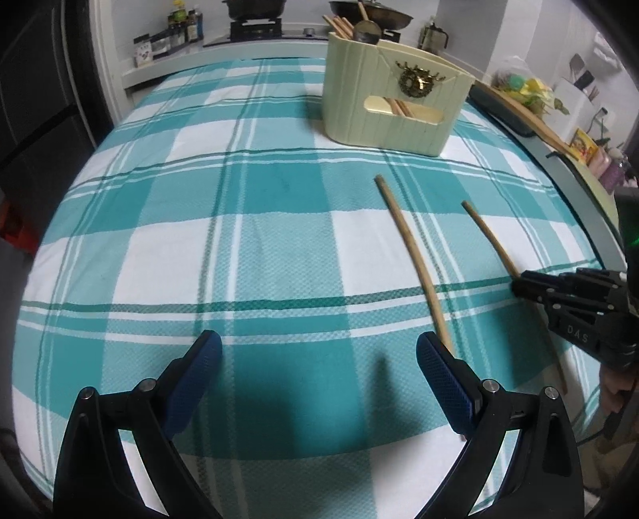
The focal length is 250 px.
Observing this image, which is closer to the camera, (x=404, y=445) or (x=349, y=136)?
(x=404, y=445)

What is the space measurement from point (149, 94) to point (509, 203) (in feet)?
2.399

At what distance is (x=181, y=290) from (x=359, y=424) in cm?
14.2

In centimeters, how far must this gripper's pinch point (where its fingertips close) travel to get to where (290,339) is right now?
2.2

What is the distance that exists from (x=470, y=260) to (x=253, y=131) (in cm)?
27.4

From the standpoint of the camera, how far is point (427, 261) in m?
0.181

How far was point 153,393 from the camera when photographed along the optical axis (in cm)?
6.1

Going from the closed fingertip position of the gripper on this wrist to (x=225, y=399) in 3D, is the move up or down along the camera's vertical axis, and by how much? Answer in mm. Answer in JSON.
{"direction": "down", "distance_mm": 42}

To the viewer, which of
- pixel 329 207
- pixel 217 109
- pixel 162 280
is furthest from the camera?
pixel 217 109

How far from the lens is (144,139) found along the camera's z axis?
0.828ft

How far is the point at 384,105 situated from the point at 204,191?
8.07 inches

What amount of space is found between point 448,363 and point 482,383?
0.059 ft

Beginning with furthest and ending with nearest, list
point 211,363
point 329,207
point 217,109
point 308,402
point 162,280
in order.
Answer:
point 217,109, point 329,207, point 162,280, point 308,402, point 211,363

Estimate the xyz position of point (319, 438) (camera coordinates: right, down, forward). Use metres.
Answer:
(0.001, 0.096, 0.112)

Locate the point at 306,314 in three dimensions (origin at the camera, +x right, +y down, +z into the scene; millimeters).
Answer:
(-7, 31, 151)

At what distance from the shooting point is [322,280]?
0.165m

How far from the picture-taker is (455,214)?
0.708 feet

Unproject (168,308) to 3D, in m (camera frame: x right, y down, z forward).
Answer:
(-0.101, 0.029, 0.143)

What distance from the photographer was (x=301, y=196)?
0.205 metres

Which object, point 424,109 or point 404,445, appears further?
point 424,109

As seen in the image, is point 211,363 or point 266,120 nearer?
point 211,363

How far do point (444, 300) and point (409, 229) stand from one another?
6.7cm

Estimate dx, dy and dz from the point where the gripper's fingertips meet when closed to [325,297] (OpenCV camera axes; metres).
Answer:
(0.006, -0.013, 0.028)

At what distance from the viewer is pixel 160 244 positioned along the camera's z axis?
0.168 metres

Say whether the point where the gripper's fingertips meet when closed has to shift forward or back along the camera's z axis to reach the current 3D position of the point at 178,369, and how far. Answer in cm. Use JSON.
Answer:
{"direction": "back", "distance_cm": 5.5}

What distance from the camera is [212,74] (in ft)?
1.358

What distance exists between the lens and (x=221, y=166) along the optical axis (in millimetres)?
221
